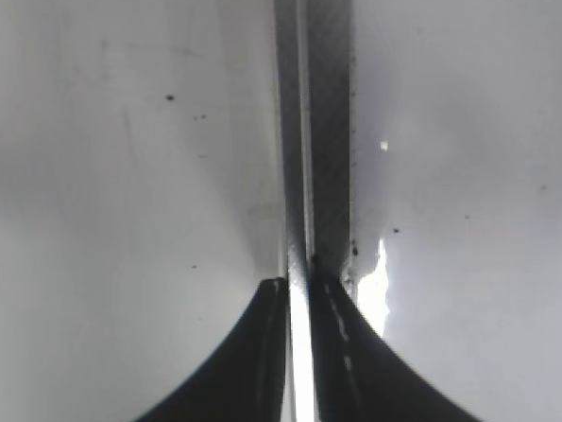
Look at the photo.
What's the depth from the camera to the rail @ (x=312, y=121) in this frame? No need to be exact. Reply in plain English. It's 11 centimetres away.
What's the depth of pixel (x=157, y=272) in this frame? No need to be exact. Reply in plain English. It's 14 centimetres away.
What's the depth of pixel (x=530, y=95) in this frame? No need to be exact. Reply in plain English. It's 11 centimetres away.
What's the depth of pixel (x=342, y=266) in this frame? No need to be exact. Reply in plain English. It's 12 centimetres away.
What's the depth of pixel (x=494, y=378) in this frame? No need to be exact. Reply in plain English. It's 15 centimetres away.
